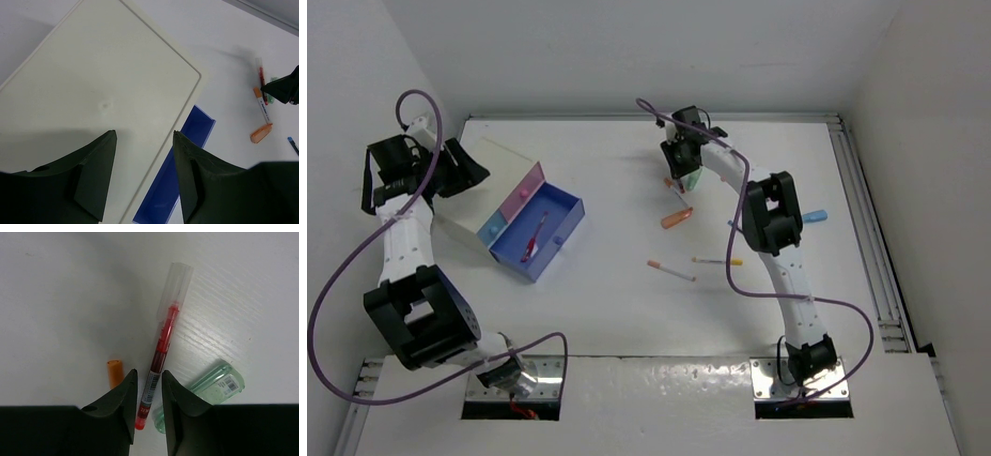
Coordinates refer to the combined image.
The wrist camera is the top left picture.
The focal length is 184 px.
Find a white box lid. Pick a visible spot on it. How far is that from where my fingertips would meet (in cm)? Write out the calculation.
Where the fingertips would meet: pixel (142, 134), depth ≈ 14.9 cm
White box lid: pixel (102, 84), depth ≈ 18.7 cm
Ahead = object depth - fingertip depth = 18.7 - 14.9 = 3.8 cm
Right of the fingertips ≈ -4.3 cm
Down from the fingertips ≈ -4.7 cm
Distance = √(ahead² + right² + down²) = √(3.8² + (-4.3)² + (-4.7)²) = 7.4 cm
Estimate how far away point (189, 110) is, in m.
0.228
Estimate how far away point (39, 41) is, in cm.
30.4
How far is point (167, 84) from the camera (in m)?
0.218
